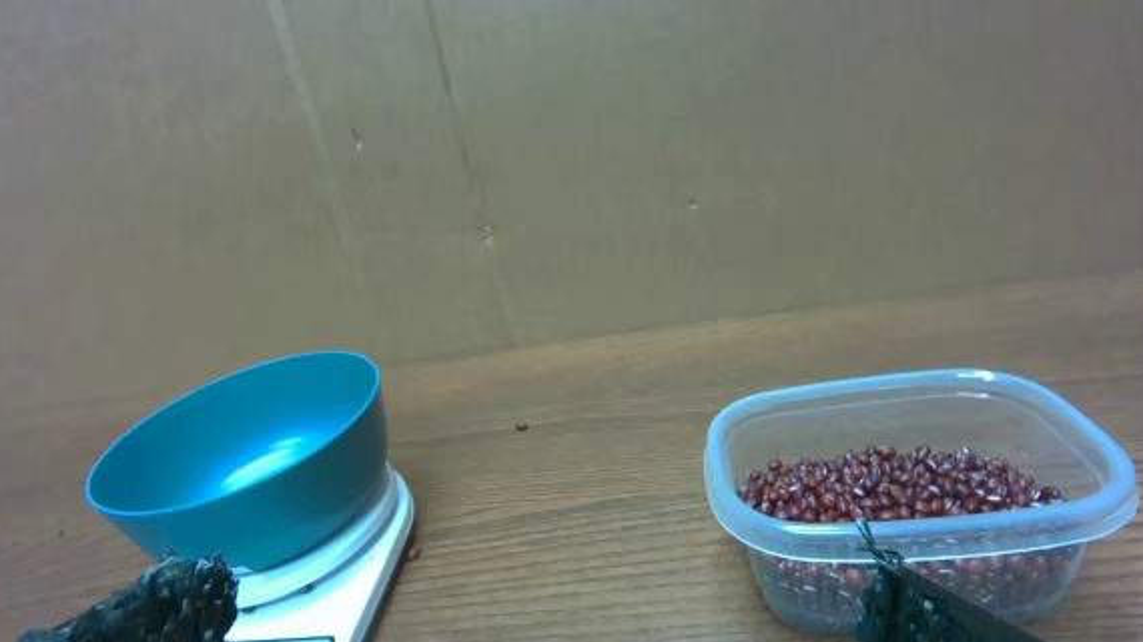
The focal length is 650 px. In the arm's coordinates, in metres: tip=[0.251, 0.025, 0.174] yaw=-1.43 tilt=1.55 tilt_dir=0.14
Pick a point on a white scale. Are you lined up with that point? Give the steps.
White scale: pixel (309, 602)
Where the gripper would land if lowered straight down: below the image
Error right in the image ≈ -0.167 m
Error up in the image ≈ 0.184 m
Image right, in the arm's axes = (cos(yaw), sin(yaw)) = (cos(-1.43), sin(-1.43)) = (0.140, -0.990)
Image up, in the arm's axes = (-sin(yaw), cos(yaw)) = (0.990, 0.140)
Move = error right × image right + error up × image up = -0.167 × (0.140, -0.990) + 0.184 × (0.990, 0.140) = (0.159, 0.191) m
Goal = tip + move = (0.251, 0.025) + (0.159, 0.191) = (0.410, 0.216) m
Distance to move = √(0.159² + 0.191²) = 0.249 m
Lined up (within 0.02 m)? 0.249 ≥ 0.02, so no
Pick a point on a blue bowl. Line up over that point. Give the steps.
Blue bowl: pixel (269, 420)
Where the gripper would land if lowered straight down: below the image
Error right in the image ≈ -0.228 m
Error up in the image ≈ 0.320 m
Image right, in the arm's axes = (cos(yaw), sin(yaw)) = (cos(-1.43), sin(-1.43)) = (0.140, -0.990)
Image up, in the arm's axes = (-sin(yaw), cos(yaw)) = (0.990, 0.140)
Move = error right × image right + error up × image up = -0.228 × (0.140, -0.990) + 0.320 × (0.990, 0.140) = (0.285, 0.271) m
Goal = tip + move = (0.251, 0.025) + (0.285, 0.271) = (0.536, 0.296) m
Distance to move = √(0.285² + 0.271²) = 0.393 m
Lined up before the move (within 0.02 m)? 0.393 ≥ 0.02, so no
